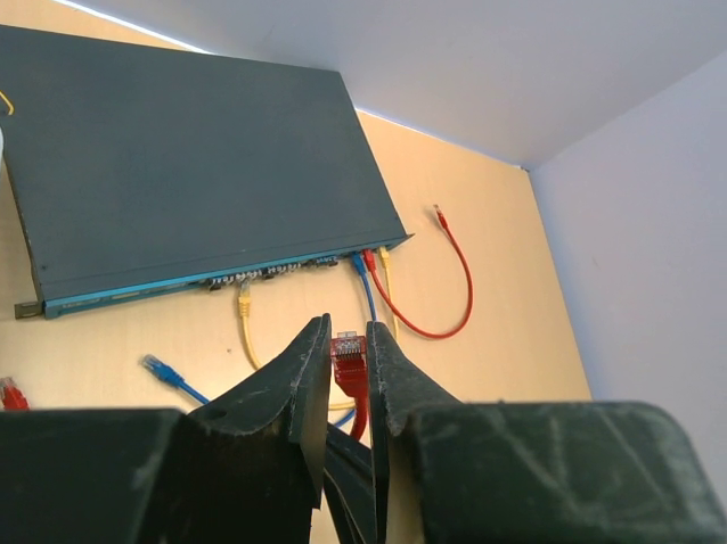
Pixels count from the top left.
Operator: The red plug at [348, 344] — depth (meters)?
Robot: 0.149 meters
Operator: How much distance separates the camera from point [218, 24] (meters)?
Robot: 0.578 meters
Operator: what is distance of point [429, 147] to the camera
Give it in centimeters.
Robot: 82.5 centimeters
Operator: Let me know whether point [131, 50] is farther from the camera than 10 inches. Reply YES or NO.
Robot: YES
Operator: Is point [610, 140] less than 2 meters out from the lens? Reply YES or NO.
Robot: YES
